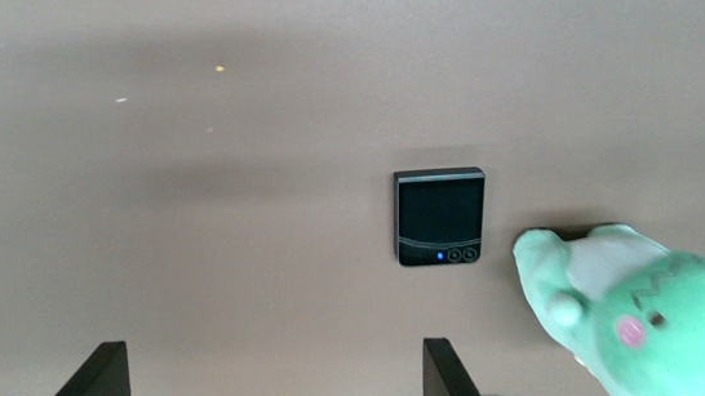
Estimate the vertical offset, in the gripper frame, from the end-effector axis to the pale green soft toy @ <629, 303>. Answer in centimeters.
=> Down by 3.9 cm
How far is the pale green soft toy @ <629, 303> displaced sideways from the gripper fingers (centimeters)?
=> Right by 20.7 cm
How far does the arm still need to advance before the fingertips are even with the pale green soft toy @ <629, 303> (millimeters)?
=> About 132 mm
